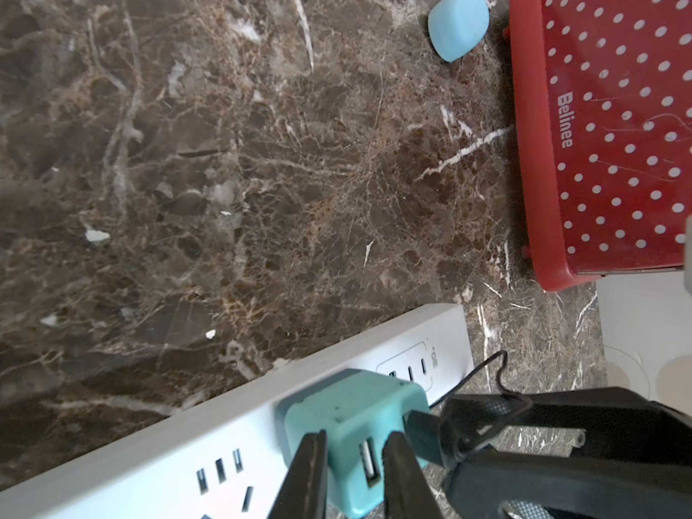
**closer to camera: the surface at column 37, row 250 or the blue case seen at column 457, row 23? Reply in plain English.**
The surface at column 37, row 250, by the look of it.

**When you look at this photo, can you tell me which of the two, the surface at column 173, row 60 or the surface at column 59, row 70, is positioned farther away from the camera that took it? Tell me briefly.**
Farther: the surface at column 173, row 60

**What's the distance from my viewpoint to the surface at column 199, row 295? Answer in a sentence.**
The surface at column 199, row 295 sits about 15 cm away.

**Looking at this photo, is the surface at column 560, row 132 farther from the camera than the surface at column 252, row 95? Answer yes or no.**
Yes.

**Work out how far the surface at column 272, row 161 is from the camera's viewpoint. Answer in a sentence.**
It's roughly 18 cm from the lens.

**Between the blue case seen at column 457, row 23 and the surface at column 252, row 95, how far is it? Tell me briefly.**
Approximately 17 cm.

